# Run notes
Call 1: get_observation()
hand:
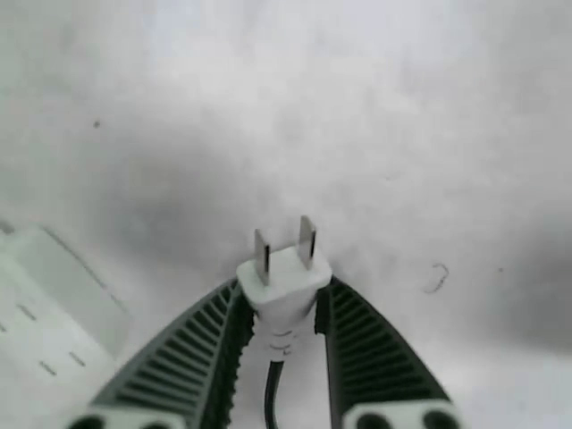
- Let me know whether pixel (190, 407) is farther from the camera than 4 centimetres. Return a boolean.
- True
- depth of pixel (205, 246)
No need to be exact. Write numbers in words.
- Fourteen centimetres.
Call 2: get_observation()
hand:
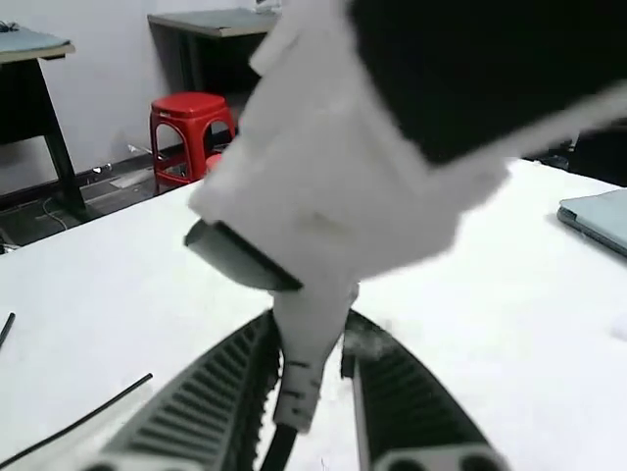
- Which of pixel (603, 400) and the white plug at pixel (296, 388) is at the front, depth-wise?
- The white plug at pixel (296, 388).
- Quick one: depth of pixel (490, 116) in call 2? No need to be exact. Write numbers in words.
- Seven centimetres.
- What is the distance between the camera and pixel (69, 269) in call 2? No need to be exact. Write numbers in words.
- Thirty-five centimetres.
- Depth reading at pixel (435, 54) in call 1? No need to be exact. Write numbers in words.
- Eleven centimetres.
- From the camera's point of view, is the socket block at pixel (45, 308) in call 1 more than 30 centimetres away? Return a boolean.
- False
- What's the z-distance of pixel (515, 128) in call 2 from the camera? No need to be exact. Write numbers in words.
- Seven centimetres.
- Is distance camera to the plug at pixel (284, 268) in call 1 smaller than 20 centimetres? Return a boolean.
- True
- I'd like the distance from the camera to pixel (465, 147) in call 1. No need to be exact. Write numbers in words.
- Twelve centimetres.
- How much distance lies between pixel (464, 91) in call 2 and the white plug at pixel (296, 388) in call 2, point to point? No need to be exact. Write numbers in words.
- Eight centimetres.
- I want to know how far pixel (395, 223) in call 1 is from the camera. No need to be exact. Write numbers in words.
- Fourteen centimetres.
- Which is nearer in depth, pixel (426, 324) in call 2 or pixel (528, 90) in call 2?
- Pixel (528, 90) in call 2.
